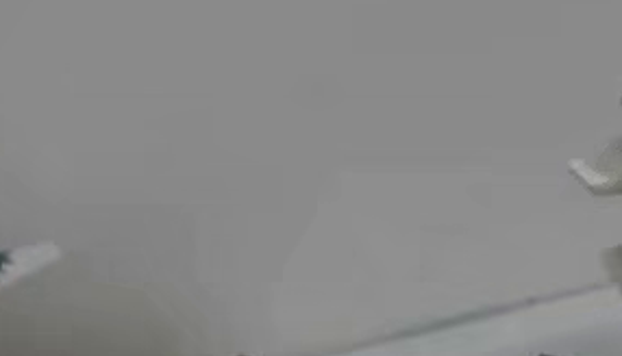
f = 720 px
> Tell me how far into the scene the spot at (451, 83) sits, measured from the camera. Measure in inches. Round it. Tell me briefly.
Looks like 29in.
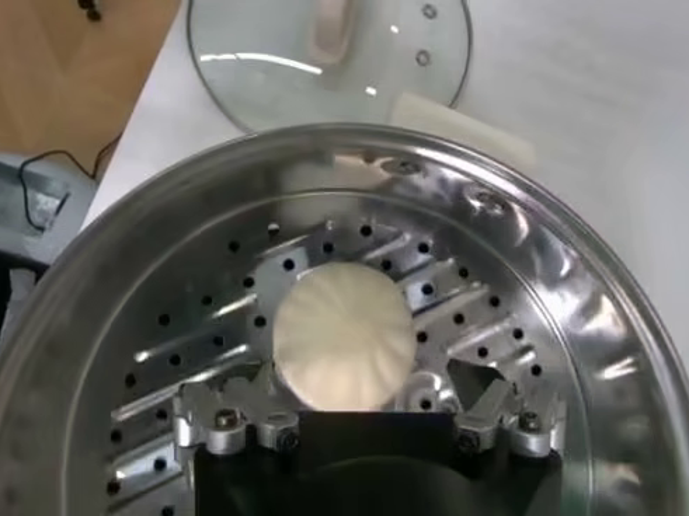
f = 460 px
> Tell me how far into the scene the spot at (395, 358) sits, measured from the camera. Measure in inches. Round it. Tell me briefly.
Looks like 9in.
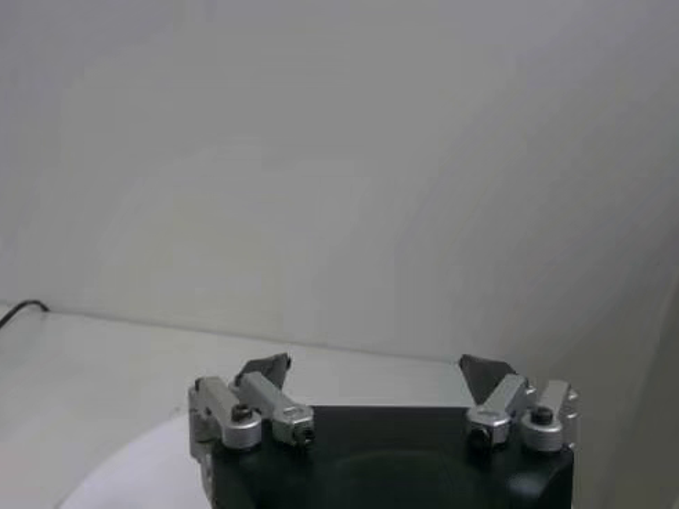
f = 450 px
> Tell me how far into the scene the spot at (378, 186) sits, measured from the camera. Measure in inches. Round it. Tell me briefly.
Looks like 23in.
